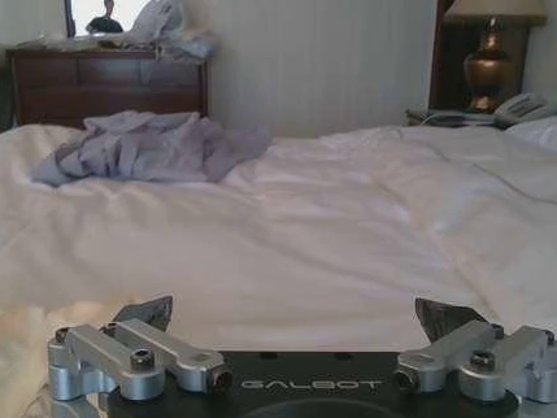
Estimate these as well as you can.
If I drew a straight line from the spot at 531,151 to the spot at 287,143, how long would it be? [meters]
Best guess: 0.684 m.
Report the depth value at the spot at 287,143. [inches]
About 62.2 in.
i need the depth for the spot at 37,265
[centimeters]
66.7 cm, roughly.
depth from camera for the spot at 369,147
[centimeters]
135.2 cm.
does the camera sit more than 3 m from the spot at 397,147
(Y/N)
N
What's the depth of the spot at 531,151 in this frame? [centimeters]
121.6 cm.
